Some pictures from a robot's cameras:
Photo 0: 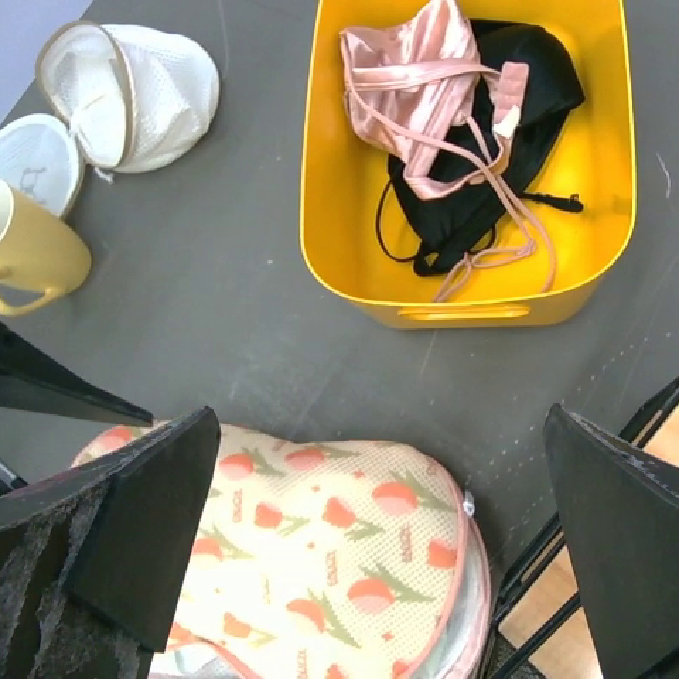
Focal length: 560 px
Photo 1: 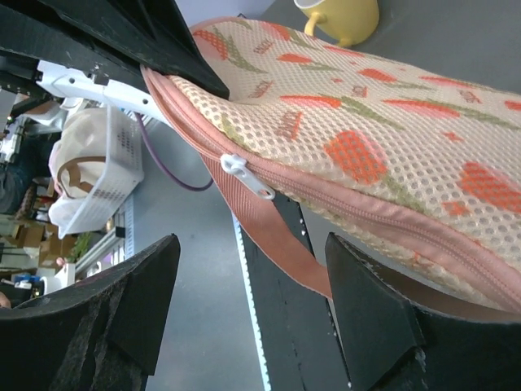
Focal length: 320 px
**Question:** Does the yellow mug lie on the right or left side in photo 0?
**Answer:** left

